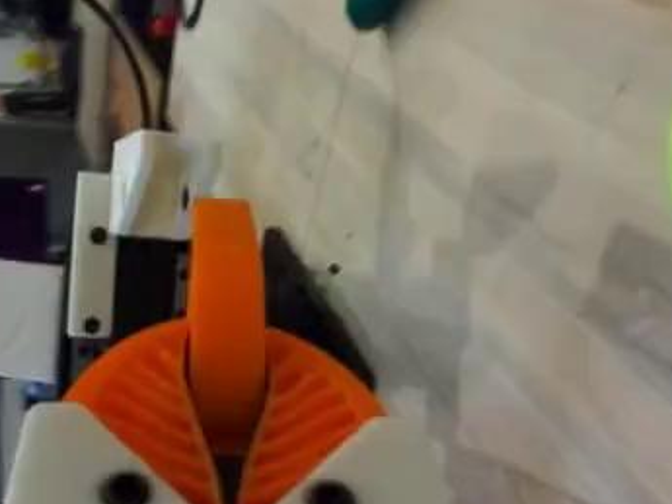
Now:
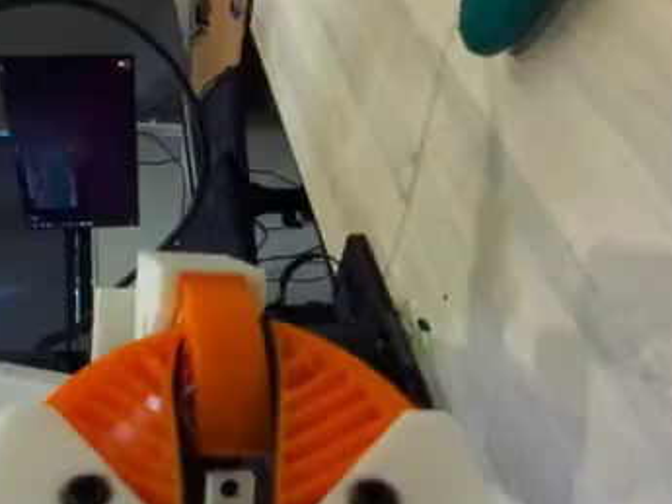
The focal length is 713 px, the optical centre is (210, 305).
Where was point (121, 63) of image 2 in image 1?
[34, 187]
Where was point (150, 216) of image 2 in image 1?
hidden
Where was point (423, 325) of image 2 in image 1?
[334, 273]
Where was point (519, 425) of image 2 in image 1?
[417, 303]
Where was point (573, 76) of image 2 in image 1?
[430, 27]
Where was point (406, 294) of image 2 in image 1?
[317, 257]
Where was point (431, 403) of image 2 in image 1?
[345, 334]
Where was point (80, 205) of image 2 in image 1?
out of view
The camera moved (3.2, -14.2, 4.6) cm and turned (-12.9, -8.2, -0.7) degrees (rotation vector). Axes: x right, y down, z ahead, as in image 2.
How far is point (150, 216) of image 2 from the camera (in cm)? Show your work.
Same point in image 1: hidden, so can't triangulate
Estimated depth ≈ 245.8 cm
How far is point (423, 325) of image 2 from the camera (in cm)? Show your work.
Same point in image 1: (334, 273)
Lens distortion: small
Without the rotation = (334, 273) rotated by (12.9, 8.2, 0.7) degrees = (451, 105)
Parallax in y = 105 − 325 = -220 px
Pixels from centre = 105 − 305 = -200 px
Depth = (focal length × move down − pixels from centre × move ahead) / parallax = (713 × (-14.2) − (-200) × 4.6) / (-220) = (-10124.6 − (-920)) / (-220) = -9204.6 / (-220) = 41.8 cm
